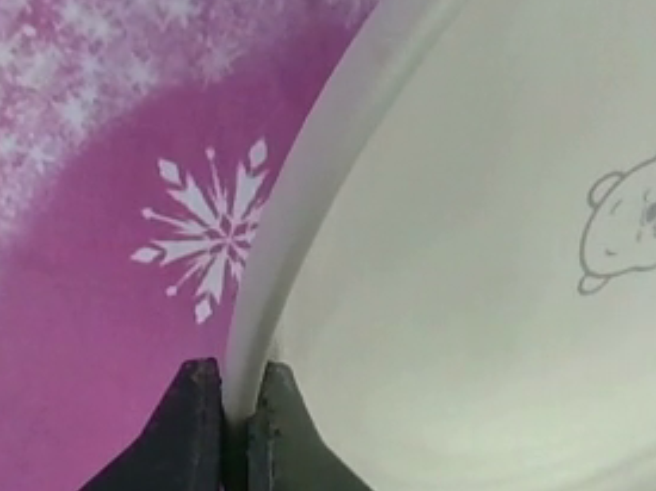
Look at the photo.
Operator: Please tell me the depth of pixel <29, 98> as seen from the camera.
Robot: 0.194 m
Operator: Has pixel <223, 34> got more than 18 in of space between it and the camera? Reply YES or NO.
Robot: NO
